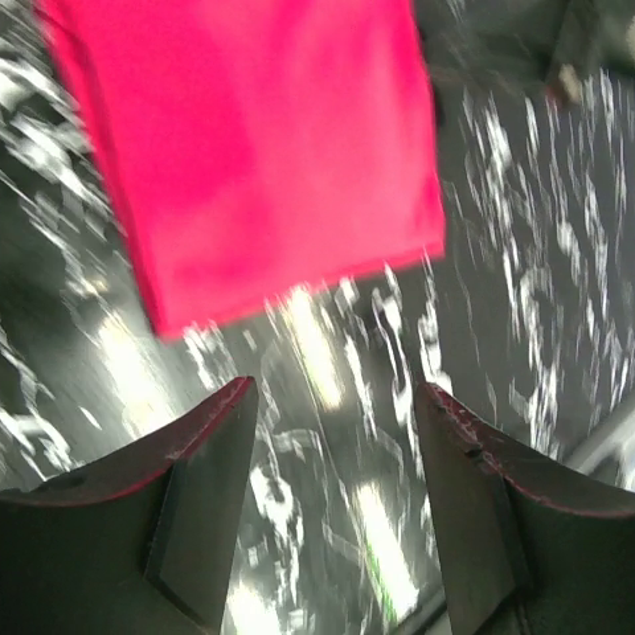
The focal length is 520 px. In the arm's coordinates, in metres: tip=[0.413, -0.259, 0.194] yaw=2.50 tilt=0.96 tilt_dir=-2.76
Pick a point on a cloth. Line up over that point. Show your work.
Cloth: at (262, 128)
Going straight down, the gripper lands at: (145, 330)
Gap right in the picture ~ 0.058 m
Gap up in the picture ~ 0.116 m
Picture right, in the arm's axes = (cos(yaw), sin(yaw)) = (cos(2.50), sin(2.50)) = (-0.801, 0.598)
Picture up, in the arm's axes = (-sin(yaw), cos(yaw)) = (-0.598, -0.801)
Move = gap right * picture right + gap up * picture up = 0.058 * (-0.801, 0.598) + 0.116 * (-0.598, -0.801) = (-0.116, -0.058) m
Target = tip + move = (0.413, -0.259) + (-0.116, -0.058) = (0.297, -0.317) m
Distance to move = sqrt((-0.116)**2 + (-0.058)**2) = 0.130 m
Already lined up (within 0.02 m)? 0.130 >= 0.02, so no
